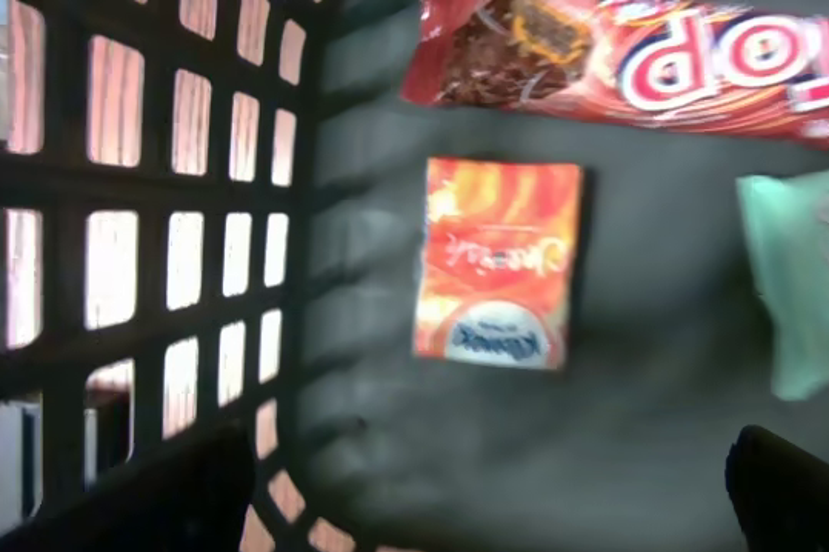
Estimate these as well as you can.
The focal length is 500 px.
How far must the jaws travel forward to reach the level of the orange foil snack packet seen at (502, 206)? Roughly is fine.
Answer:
Looks like 9cm.
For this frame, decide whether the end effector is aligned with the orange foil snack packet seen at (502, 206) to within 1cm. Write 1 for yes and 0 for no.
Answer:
0
